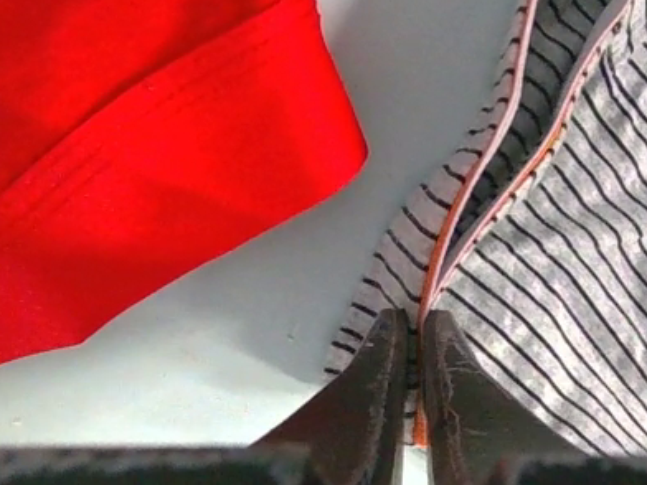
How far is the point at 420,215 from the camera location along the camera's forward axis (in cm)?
15.8

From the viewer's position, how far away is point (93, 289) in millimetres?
126

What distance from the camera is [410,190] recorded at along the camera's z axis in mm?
164

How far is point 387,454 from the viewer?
7.6 centimetres

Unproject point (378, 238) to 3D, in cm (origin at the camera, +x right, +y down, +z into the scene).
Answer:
(1.3, -0.1, 16.4)

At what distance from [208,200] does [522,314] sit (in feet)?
0.29

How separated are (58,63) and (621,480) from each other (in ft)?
0.32

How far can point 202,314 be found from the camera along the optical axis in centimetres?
15.3

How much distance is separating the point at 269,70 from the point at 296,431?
0.07 m

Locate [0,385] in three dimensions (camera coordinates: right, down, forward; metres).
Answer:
(-0.059, 0.027, 0.142)

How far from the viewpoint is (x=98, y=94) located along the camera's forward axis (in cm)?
11.3

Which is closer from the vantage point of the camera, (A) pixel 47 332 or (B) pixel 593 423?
(A) pixel 47 332

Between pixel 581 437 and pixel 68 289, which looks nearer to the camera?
pixel 68 289

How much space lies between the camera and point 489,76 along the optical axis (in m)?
0.16

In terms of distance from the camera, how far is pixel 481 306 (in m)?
0.17

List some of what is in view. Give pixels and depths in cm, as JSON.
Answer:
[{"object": "red cloth", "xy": [4, 58], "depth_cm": 10.2}, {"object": "waistband", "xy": [497, 139], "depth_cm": 15.2}]

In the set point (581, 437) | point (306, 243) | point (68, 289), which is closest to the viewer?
point (68, 289)
